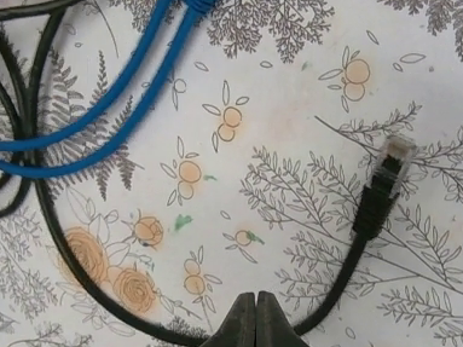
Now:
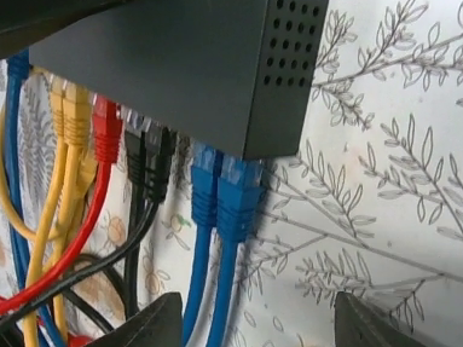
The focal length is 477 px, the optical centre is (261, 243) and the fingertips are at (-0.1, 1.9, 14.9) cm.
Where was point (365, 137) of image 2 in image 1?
out of view
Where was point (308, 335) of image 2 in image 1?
[381, 343]
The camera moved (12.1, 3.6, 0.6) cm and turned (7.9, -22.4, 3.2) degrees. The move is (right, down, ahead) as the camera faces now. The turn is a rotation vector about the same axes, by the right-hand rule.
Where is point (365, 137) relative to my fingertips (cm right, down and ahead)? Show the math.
Same point in image 1: out of view, so can't triangulate
Depth ≈ 13.8 cm
Right of the camera = (x - centre x) × depth / focal length = (365 - 261) × 13.8 / 477 = 3.0 cm
Down from the camera = (y - centre y) × depth / focal length = (137 - 243) × 13.8 / 477 = -3.1 cm
Offset = (right, down, depth) - fingertips = (3.0, -3.1, 13.8) - (-0.1, 1.9, 14.9) = (3.1, -5.0, -1.1) cm
Is that point where the fingertips would close? no
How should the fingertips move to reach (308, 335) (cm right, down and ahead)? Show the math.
Same point in image 1: (381, 343)
Lens distortion: small
With the camera's turn undone = (381, 343) rotated by (-7.9, 22.4, -3.2) degrees = (636, 430)
Shift in x = 636 - 308 = 328 px
Pixels from centre = 636 - 261 = 375 px
Depth = (focal length × move right - pixels from centre × move ahead) / shift = (477 × 12.1 - 375 × 0.6) / 328 = (5771.7 - 225) / 328 = 5546.7 / 328 = 16.9 cm
Right of the camera = (x - centre x) × depth / focal length = (308 - 261) × 16.9 / 477 = 1.7 cm
Down from the camera = (y - centre y) × depth / focal length = (335 - 243) × 16.9 / 477 = 3.3 cm
Offset = (right, down, depth) - fingertips = (1.7, 3.3, 16.9) - (-0.1, 1.9, 14.9) = (1.8, 1.4, 2.0) cm
Is that point where the fingertips would close? no
